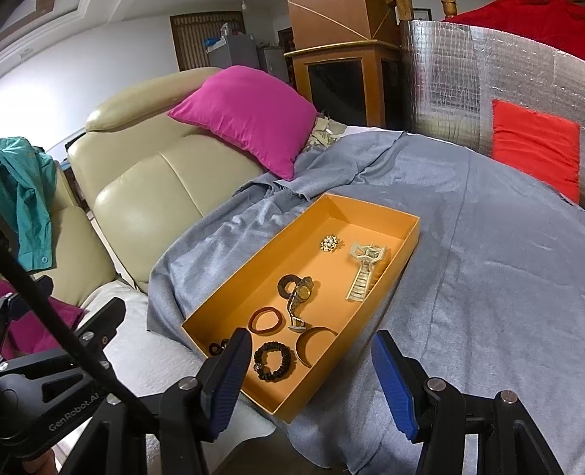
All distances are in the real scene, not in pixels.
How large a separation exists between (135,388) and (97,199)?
1.627 feet

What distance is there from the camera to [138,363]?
0.343 m

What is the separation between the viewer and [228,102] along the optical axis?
606mm

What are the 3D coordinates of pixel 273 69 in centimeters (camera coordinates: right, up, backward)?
(-38.3, 306.4, -402.8)

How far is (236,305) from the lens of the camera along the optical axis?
40.9cm

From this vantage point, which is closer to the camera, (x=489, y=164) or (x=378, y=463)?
(x=378, y=463)

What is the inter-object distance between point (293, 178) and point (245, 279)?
0.362 meters

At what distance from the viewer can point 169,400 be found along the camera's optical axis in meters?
0.069

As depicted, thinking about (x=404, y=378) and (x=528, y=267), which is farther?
(x=528, y=267)

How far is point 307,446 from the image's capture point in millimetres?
282

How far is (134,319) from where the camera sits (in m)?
0.444

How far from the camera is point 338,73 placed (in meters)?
0.927

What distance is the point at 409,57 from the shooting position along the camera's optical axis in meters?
0.846

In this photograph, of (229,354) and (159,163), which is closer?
(229,354)

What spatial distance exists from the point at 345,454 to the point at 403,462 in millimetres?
92

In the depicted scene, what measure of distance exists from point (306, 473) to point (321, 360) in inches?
16.65

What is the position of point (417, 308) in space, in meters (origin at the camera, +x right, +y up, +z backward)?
(0.174, -0.096, -0.325)
